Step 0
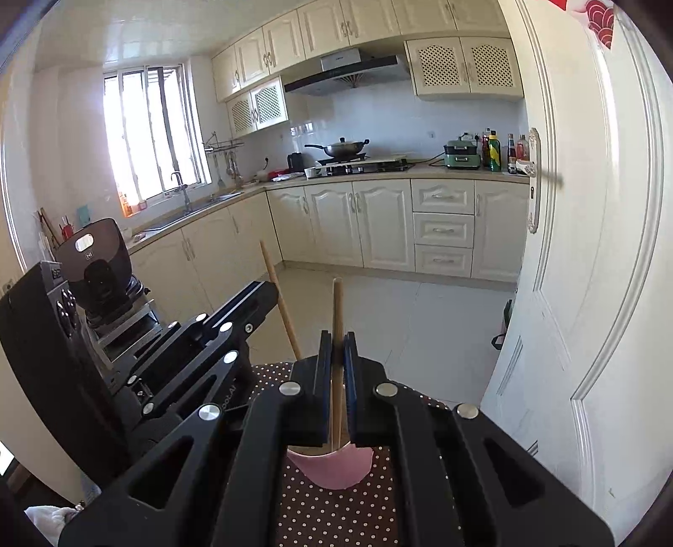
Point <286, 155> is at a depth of two hundred thirty-one centimetres.
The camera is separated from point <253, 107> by one hundred ninety-three centimetres.
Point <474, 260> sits one hundred fifty-one centimetres from the camera.
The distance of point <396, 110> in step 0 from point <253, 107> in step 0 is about one hundred twenty-eight centimetres.
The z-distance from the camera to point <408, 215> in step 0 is one hundred fifty-nine centimetres.
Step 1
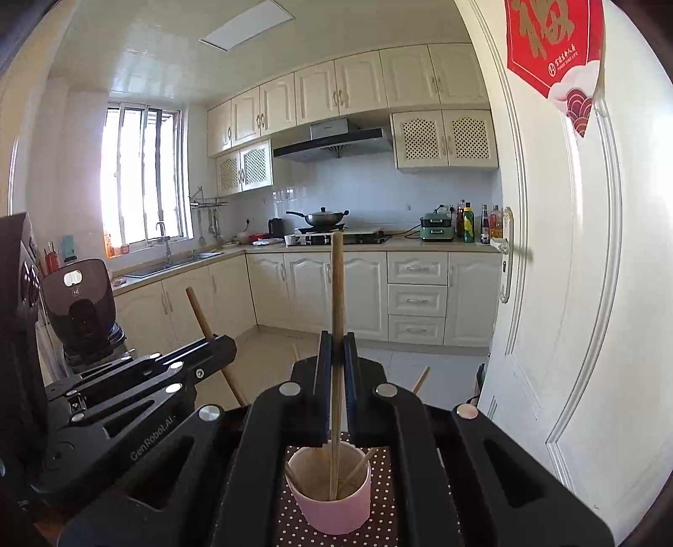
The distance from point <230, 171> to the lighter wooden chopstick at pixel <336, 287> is two hundred fifty-nine centimetres.
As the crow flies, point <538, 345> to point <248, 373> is one hundred sixty-four centimetres.
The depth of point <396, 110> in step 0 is one hundred sixty-six centimetres.
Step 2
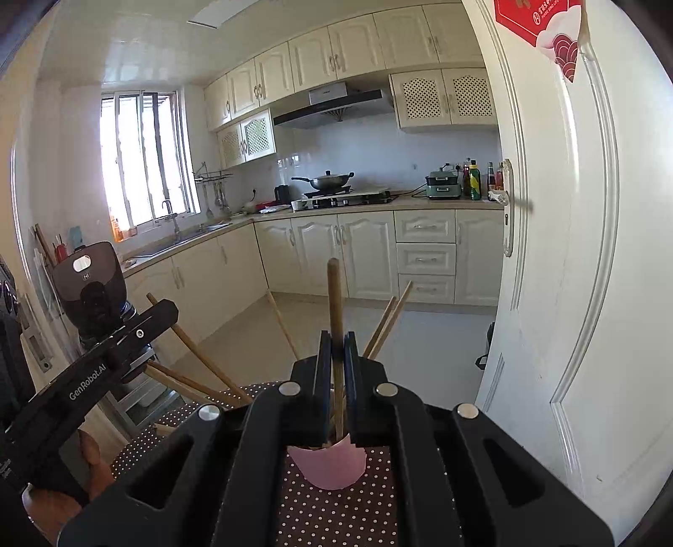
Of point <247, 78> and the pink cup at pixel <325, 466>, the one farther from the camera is point <247, 78>.
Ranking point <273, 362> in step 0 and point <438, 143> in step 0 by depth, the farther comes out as point <438, 143> in step 0.
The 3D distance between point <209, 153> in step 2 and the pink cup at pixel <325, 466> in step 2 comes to two hundred seventy centimetres.
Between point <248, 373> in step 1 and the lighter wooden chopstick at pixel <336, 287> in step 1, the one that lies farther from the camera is point <248, 373> in step 1.
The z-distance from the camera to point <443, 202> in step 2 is one hundred forty-seven centimetres.
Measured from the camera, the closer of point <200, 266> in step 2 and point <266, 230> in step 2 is point <200, 266> in step 2.
